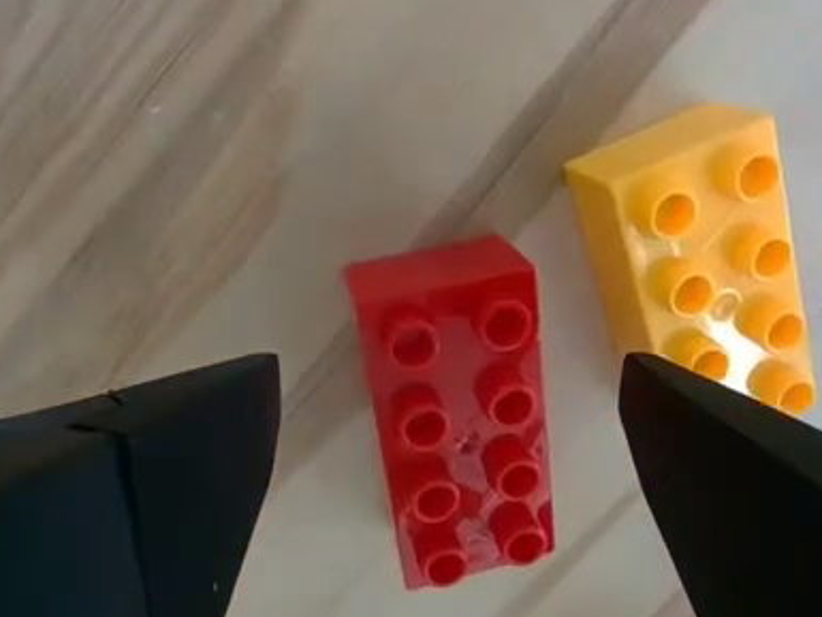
[request] In image terms, which way, right or left, should the gripper shift to go from the red block at pixel <449, 323> over to the yellow-orange block at pixel <680, 199>?
[reply] right
[request] If detections are sorted by top-left-origin y in ascending order, which comes first, the red block at pixel <449, 323> or the yellow-orange block at pixel <680, 199>?
[reply] the yellow-orange block
